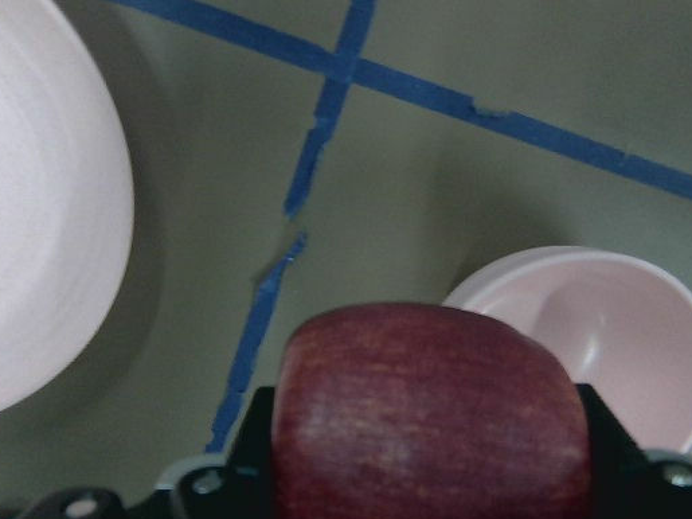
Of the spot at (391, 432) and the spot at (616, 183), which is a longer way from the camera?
the spot at (616, 183)
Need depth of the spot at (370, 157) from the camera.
It's about 25.7 cm away.
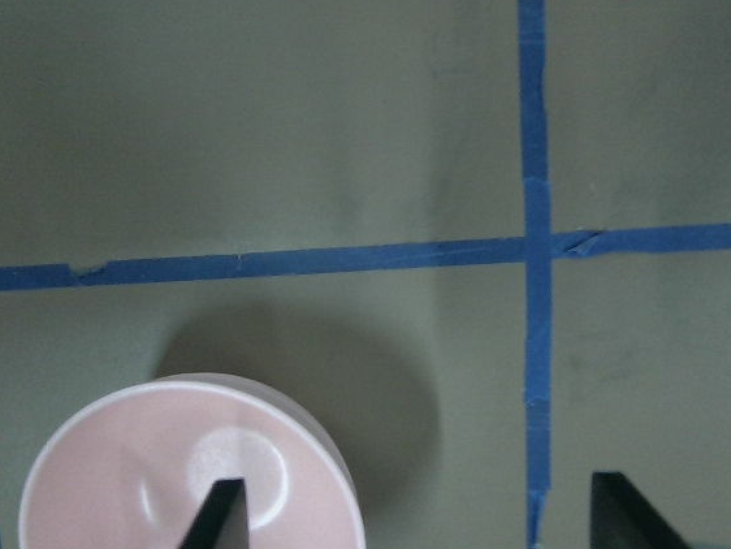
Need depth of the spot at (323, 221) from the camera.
It's about 23.8 cm away.
